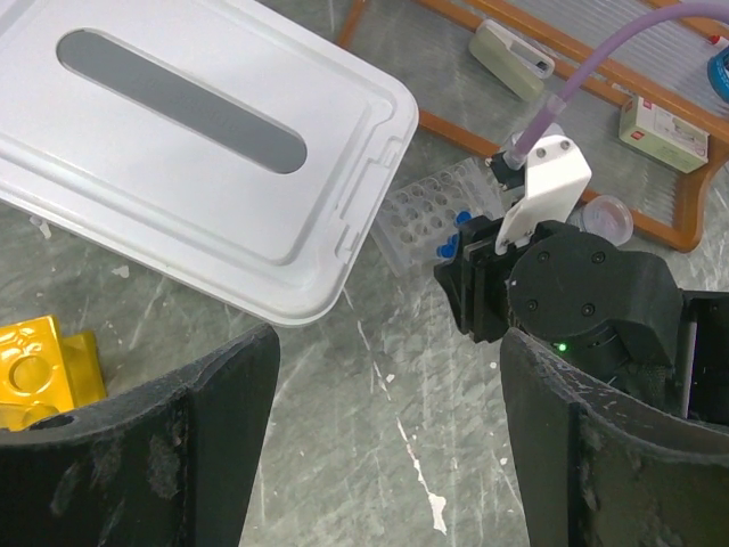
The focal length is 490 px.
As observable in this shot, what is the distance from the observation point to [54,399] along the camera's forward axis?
33.3cm

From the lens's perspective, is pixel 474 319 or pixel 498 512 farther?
pixel 498 512

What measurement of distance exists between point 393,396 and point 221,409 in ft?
1.25

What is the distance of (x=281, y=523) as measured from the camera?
0.42m

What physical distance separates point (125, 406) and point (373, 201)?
0.929ft

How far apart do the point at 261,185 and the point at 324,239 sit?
0.180 ft

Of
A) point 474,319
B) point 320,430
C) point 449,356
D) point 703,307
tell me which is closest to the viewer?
point 703,307

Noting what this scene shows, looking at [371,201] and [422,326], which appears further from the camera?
[422,326]

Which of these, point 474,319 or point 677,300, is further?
point 474,319

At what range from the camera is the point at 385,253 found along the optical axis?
510 mm

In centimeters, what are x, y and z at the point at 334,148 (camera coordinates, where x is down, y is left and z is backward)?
(-8.9, 2.1, -35.6)

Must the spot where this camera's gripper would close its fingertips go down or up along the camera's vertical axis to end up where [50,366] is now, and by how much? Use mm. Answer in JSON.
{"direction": "down", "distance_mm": 42}

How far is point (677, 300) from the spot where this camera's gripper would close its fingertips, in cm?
15.0

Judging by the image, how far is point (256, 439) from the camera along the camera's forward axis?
130 mm

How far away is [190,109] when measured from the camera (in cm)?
33.9

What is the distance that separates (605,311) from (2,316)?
0.45 meters

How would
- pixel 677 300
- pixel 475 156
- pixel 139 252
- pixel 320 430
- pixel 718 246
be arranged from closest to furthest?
1. pixel 677 300
2. pixel 139 252
3. pixel 320 430
4. pixel 475 156
5. pixel 718 246

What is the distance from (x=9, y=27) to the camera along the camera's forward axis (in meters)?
0.33

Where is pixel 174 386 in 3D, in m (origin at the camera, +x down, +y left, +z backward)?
(0.022, 0.036, -0.097)

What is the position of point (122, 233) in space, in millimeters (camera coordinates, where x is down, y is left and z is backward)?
(-24, 144, -307)

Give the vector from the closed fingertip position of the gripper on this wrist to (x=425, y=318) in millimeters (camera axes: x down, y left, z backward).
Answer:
(28, -56, -352)

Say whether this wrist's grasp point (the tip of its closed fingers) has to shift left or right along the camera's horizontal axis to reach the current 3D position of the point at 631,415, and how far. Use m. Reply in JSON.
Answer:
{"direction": "right", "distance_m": 0.038}

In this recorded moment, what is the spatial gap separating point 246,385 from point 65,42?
321 mm

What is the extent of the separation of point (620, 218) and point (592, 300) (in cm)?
38.1

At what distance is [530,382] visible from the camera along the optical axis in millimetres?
110

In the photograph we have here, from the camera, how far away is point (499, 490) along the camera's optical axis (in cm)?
46.8

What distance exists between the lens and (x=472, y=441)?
0.48 metres
